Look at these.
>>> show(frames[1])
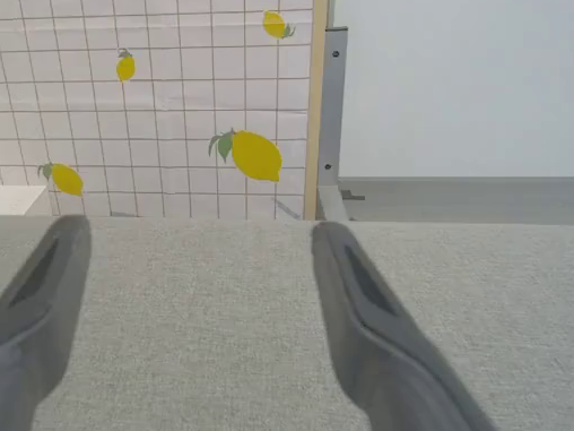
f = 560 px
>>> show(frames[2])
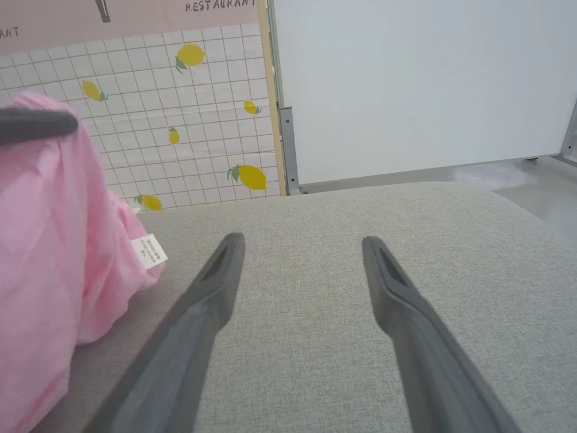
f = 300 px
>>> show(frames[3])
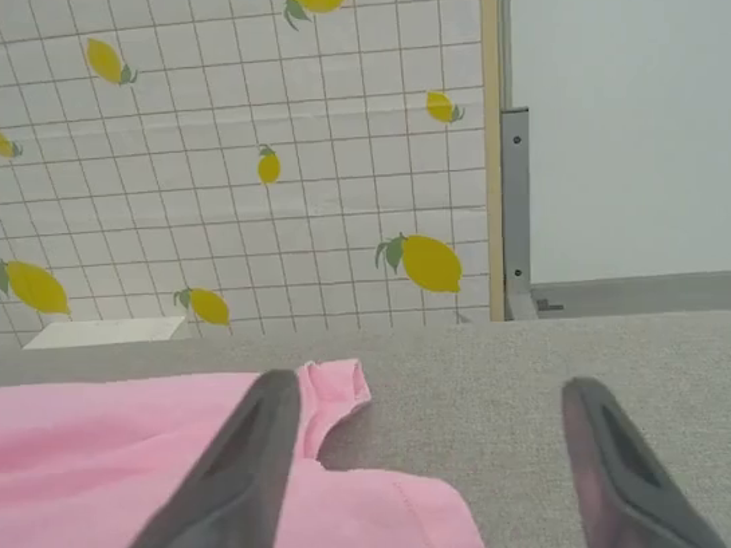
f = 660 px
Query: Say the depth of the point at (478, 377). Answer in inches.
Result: 13.8 inches.
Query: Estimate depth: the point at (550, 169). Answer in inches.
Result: 39.8 inches.
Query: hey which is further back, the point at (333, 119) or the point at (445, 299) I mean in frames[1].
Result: The point at (333, 119).
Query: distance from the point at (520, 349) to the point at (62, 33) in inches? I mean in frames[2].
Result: 40.6 inches.
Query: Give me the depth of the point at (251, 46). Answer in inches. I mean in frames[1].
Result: 32.1 inches.
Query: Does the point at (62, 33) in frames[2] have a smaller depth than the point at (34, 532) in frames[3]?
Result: No.
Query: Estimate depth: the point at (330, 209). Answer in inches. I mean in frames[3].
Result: 35.5 inches.
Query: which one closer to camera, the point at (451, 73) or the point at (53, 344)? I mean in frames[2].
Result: The point at (53, 344).
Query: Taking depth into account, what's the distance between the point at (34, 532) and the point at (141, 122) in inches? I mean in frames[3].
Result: 28.4 inches.
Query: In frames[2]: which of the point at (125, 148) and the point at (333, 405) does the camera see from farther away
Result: The point at (125, 148).
